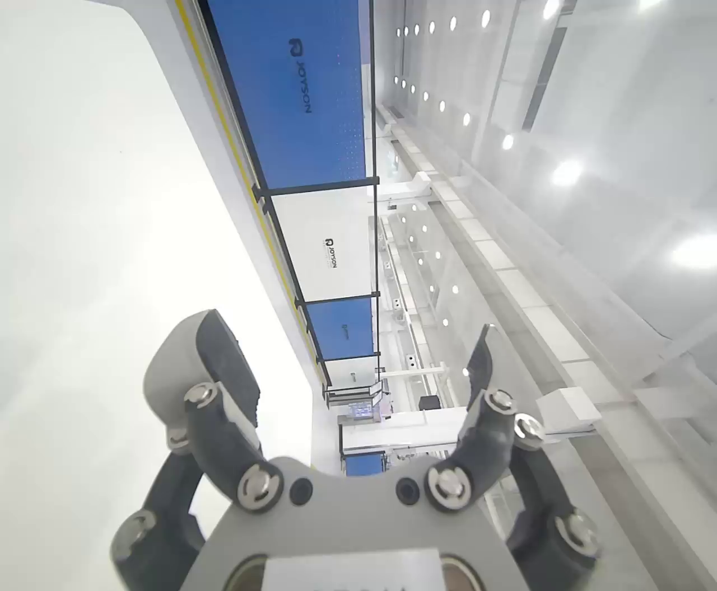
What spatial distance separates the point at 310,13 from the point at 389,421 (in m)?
3.98

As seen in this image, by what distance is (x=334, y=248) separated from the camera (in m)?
2.15

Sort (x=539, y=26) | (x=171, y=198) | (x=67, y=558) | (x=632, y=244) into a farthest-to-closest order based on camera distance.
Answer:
(x=539, y=26), (x=632, y=244), (x=171, y=198), (x=67, y=558)

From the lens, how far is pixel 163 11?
118.4cm

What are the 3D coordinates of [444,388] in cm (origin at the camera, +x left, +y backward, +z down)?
(-164.1, -428.7, 156.0)

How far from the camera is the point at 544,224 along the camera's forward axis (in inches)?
130.87

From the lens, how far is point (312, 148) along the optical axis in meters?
1.72

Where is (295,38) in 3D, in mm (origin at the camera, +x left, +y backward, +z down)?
(301, -1390, -1446)

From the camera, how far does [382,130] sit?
21.489 ft

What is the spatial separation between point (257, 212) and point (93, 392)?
2097 mm

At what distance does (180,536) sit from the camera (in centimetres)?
6.5

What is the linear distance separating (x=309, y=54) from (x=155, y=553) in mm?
2005

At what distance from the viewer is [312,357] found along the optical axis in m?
3.19

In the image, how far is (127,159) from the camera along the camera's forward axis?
213mm

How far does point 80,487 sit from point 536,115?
4.64 meters

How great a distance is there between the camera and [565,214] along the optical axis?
9.876 feet

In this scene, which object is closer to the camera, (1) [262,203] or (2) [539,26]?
(1) [262,203]

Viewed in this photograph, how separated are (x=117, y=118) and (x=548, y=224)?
422.7cm

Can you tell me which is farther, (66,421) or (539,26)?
(539,26)

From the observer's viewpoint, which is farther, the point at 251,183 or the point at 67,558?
the point at 251,183

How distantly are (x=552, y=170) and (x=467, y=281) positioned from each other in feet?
6.36

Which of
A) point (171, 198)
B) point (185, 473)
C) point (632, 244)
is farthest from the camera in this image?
point (632, 244)

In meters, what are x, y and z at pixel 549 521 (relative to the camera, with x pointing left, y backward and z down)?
(-0.049, -0.061, 0.055)
